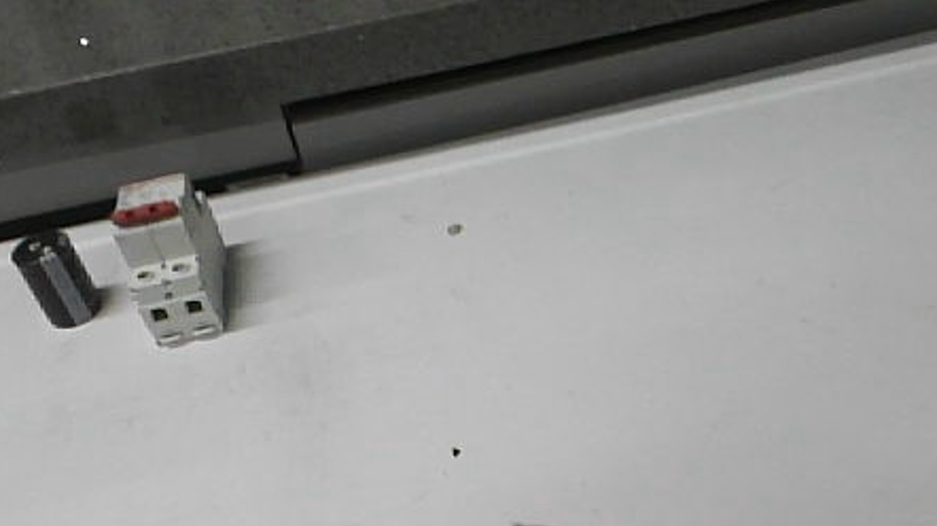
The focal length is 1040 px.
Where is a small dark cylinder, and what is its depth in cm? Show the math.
Pixel: (45, 259)
Edges: (33, 236), (81, 324)
Size in the image = sqrt((81 - 33)**2 + (324 - 236)**2) = 100 px
Physical size ~ 5.1 cm
Depth = focal length * physical size / size in the image = 1040 * 5.1 / 100 = 53.0 cm
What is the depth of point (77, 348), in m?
0.55
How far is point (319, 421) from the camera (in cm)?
48.5
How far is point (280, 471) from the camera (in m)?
0.46
